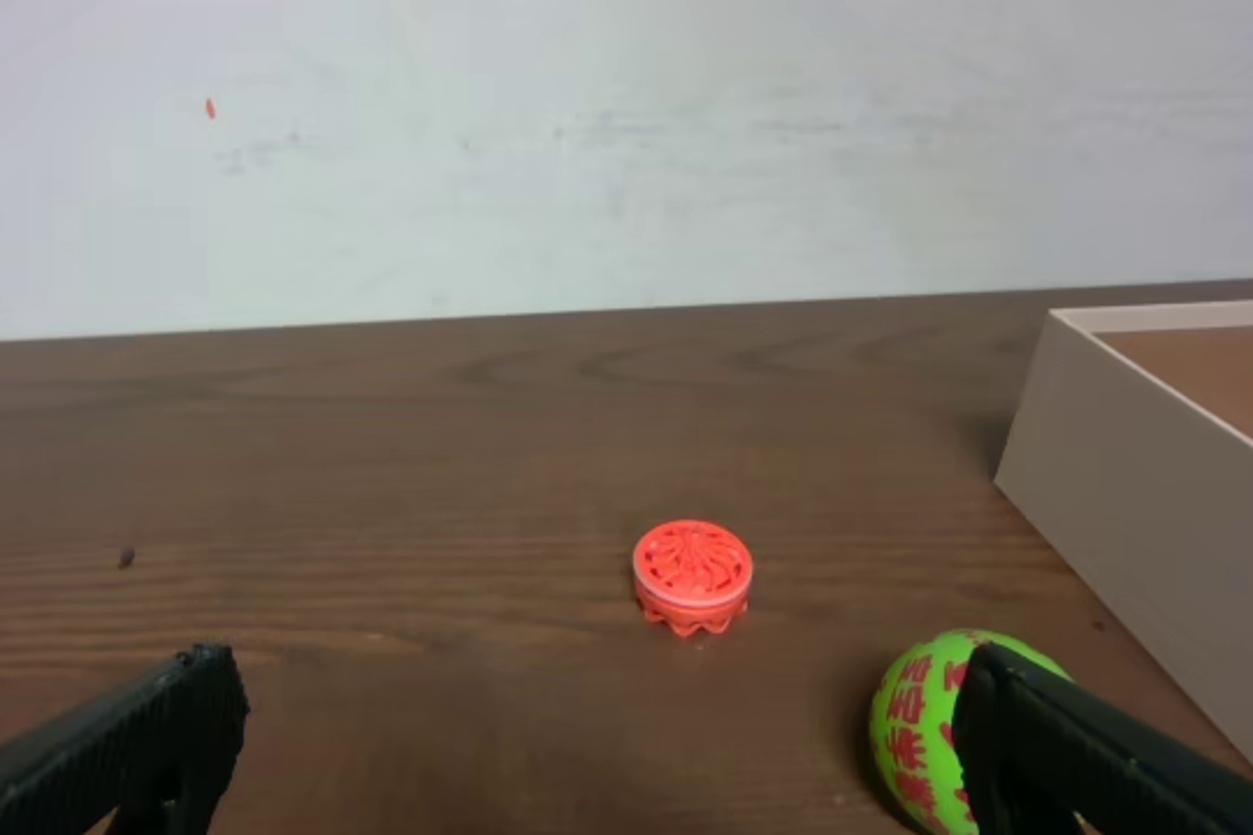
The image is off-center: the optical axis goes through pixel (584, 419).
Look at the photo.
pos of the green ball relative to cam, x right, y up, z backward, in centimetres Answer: [10.2, -8.5, -23.2]
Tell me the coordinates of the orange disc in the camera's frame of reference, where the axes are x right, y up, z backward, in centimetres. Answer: [4.5, -6.1, -33.3]
